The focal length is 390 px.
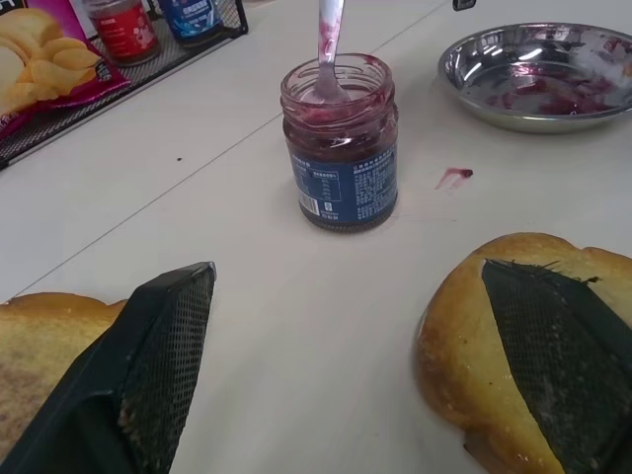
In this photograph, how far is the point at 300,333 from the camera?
0.599ft

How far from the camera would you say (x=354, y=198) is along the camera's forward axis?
19.6 centimetres

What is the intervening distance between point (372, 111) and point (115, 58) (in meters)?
0.384

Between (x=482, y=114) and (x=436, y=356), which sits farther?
(x=482, y=114)

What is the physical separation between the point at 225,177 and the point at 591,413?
9.69 inches

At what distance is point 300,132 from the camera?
0.174m

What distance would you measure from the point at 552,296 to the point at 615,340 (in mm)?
12

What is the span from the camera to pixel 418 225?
217 mm

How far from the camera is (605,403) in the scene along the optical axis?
60 millimetres

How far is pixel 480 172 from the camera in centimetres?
23.9

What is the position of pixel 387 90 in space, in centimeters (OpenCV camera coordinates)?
(3.3, -6.8, 17.5)

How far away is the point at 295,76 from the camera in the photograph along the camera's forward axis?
18.4cm

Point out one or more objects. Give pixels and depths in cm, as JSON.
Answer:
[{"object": "spoon", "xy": [330, 39], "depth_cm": 17.4}, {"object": "jam drop", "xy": [455, 176], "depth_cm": 24.0}, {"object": "steel bowl", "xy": [537, 73], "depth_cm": 29.6}]

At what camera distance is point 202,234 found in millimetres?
237

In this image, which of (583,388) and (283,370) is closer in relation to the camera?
(583,388)

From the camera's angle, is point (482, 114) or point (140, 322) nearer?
point (140, 322)

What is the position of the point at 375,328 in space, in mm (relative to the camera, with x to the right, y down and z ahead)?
(28, 41, 179)
